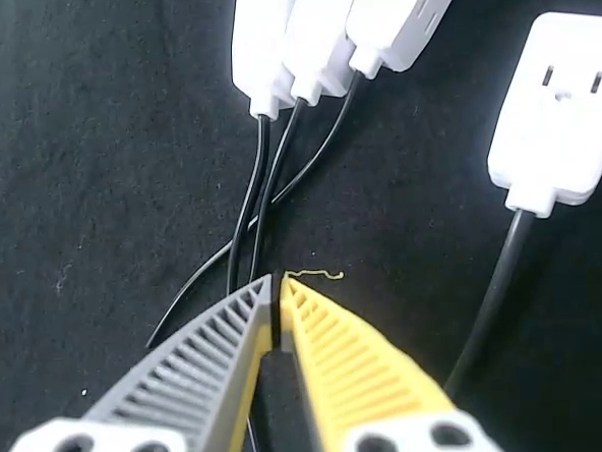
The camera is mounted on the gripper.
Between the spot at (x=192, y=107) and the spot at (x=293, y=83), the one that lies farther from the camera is the spot at (x=192, y=107).
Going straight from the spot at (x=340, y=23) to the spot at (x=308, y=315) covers 0.101 metres.
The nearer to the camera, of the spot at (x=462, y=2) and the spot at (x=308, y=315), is the spot at (x=308, y=315).
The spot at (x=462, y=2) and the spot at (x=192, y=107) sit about 0.119 metres from each other.
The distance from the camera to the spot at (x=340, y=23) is 0.157 metres.
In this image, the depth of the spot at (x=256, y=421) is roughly 0.165 metres.
